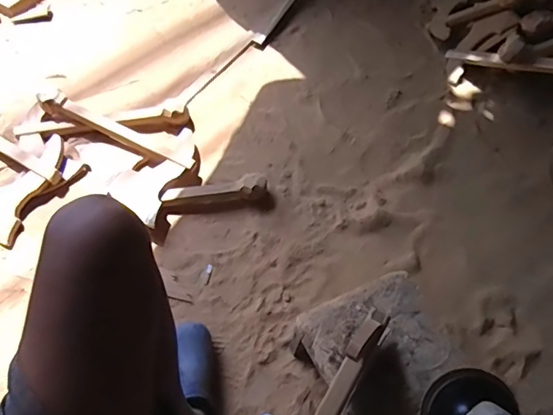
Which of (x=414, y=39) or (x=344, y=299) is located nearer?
(x=344, y=299)

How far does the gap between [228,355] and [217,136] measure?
0.484 m

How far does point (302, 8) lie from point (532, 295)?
0.910 m

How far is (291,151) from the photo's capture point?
3.396 ft

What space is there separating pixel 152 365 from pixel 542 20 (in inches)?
43.10

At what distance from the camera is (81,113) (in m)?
0.993

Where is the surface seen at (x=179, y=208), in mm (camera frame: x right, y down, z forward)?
(-202, 4, 943)

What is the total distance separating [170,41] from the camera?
3.864 feet

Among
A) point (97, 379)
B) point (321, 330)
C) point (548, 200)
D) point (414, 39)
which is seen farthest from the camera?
point (414, 39)

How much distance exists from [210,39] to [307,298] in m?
0.710

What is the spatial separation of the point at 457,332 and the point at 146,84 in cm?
87.8

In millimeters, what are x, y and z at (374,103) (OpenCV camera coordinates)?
(237, -250, 1116)

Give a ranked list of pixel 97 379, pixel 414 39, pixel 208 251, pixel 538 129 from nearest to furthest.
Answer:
pixel 97 379
pixel 208 251
pixel 538 129
pixel 414 39

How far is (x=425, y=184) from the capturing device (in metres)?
1.021

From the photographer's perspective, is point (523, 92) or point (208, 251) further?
point (523, 92)

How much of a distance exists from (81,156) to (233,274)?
43.0 cm

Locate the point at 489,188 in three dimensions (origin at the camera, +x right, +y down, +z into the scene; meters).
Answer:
(0.475, -0.041, 1.018)

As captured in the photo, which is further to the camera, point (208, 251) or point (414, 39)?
point (414, 39)

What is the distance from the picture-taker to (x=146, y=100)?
1.080 metres

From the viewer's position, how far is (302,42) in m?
1.187

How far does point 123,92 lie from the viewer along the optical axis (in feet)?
3.539

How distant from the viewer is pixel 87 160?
98.8cm

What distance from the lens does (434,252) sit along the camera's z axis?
0.941 m
